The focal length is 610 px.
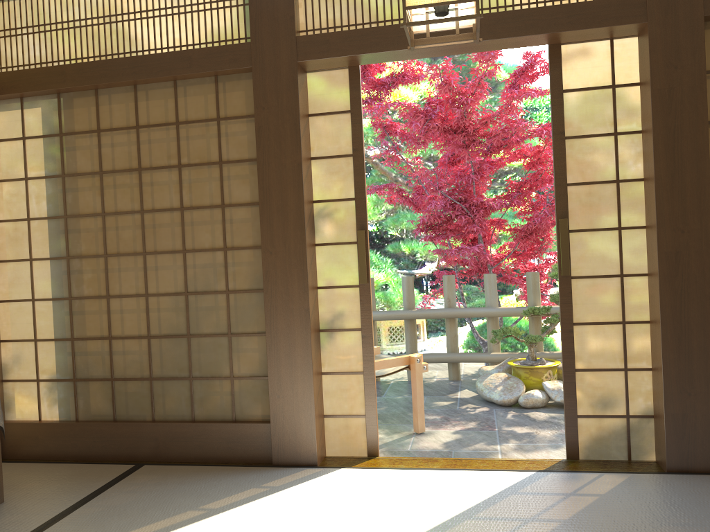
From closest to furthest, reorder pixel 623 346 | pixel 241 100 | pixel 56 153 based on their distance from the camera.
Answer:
pixel 623 346 → pixel 241 100 → pixel 56 153

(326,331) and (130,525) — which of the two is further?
(326,331)

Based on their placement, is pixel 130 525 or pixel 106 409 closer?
pixel 130 525

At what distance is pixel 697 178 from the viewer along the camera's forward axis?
2.99 metres

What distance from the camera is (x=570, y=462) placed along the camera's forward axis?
3271mm

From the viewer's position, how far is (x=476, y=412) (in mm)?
4754

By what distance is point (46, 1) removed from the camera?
3.74 meters

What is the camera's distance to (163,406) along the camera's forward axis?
12.0 feet

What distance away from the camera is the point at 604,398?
3.29 m

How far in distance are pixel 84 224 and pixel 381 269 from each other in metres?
6.18

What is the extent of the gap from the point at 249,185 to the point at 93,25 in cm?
138

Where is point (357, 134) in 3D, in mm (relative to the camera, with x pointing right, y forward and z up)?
(14, 3494, 751)

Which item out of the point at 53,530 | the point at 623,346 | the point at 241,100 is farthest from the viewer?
the point at 241,100

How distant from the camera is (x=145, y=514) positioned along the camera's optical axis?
2837 mm

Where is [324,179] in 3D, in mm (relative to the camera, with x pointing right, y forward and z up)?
(-178, 3550, 502)

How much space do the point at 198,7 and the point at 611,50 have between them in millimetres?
2301

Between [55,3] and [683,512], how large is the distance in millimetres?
4289

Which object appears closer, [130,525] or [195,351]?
[130,525]

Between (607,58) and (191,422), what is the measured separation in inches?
121

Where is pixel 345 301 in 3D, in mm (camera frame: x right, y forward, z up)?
(-54, 3545, -206)

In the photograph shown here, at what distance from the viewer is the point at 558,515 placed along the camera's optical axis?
2.61m

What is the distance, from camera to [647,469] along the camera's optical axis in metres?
3.12

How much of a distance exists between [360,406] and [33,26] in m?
3.03
